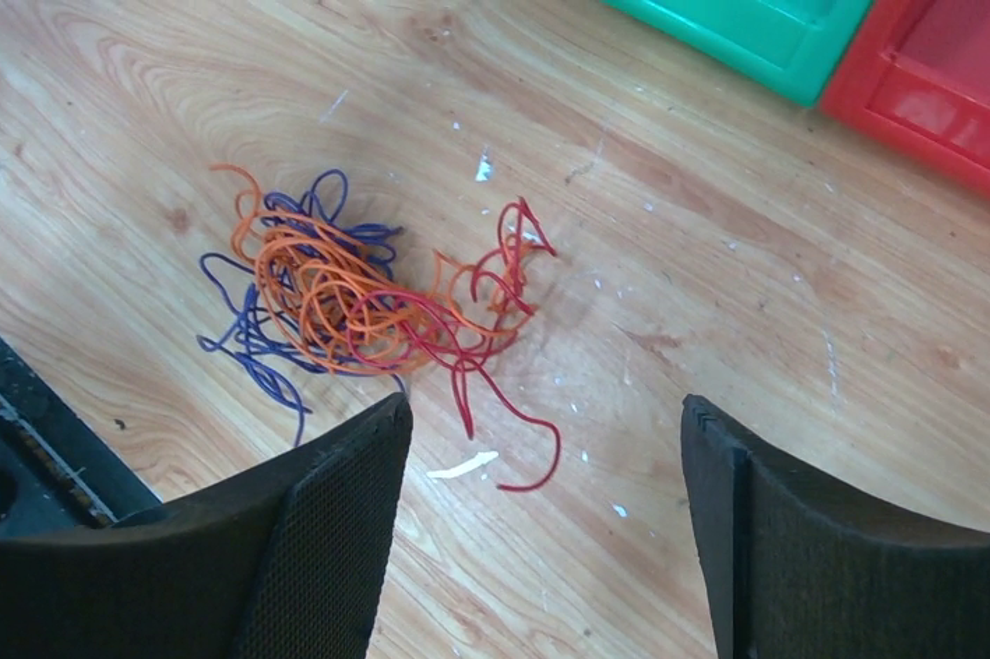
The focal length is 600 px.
The green bin at (775, 38) on the left side of the tool?
A) No
B) Yes
A
Robot self-check: advance 4 inches in gripper direction; still short of the green bin at (775, 38)?
A) Yes
B) No
A
